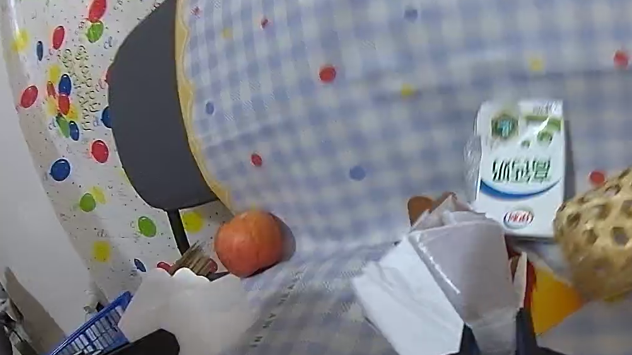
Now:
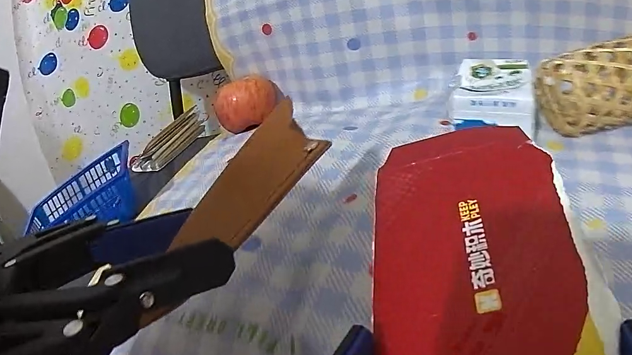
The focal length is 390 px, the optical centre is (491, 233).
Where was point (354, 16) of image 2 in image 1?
[352, 141]
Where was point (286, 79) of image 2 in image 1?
[290, 214]
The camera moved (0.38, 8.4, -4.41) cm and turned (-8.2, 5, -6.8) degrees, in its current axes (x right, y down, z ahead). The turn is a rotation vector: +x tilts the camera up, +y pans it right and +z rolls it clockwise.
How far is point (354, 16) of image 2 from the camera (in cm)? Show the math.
Same point in image 1: (352, 141)
Lens distortion: too large to triangulate
Depth: about 34.7 cm
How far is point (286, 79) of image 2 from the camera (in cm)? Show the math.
Same point in image 1: (290, 214)
Lens distortion: too large to triangulate
Depth: about 39.7 cm
